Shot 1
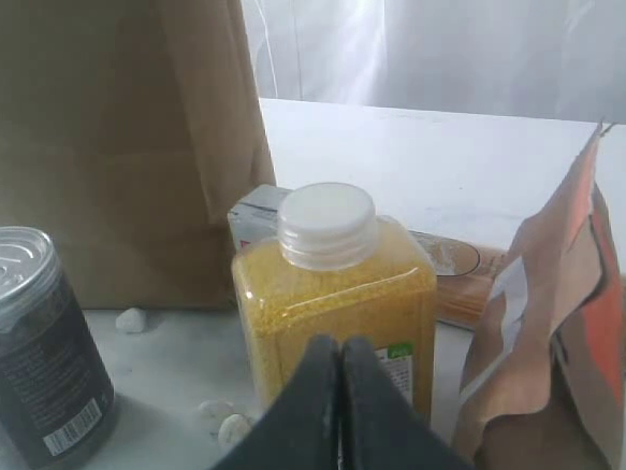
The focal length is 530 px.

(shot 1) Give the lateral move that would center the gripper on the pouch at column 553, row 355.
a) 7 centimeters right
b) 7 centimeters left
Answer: a
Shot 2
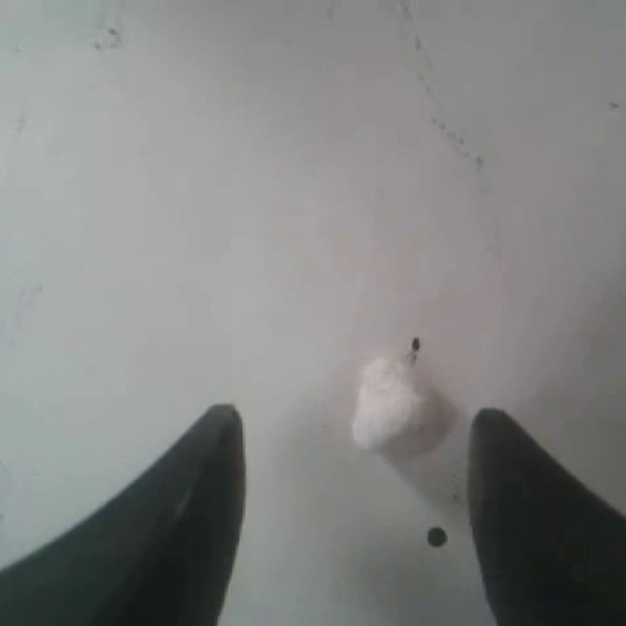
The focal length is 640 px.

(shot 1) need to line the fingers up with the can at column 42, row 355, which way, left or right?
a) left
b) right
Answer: a
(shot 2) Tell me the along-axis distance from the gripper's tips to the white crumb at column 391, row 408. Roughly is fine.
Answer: 2 centimeters
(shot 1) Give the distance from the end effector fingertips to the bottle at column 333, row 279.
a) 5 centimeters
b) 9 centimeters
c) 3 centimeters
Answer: b
